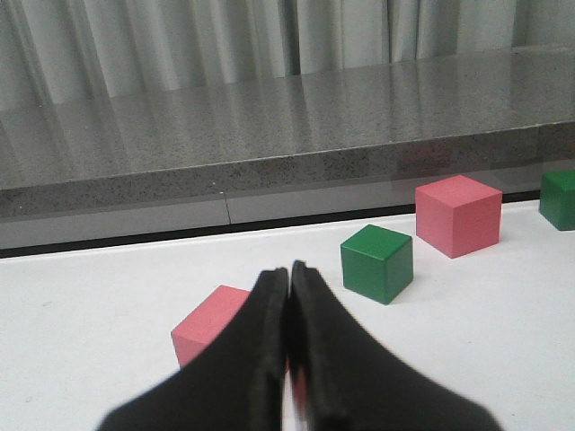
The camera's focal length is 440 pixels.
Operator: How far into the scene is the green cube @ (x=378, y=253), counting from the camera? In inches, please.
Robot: About 15.3 inches.
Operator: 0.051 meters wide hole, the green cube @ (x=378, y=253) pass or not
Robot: No.
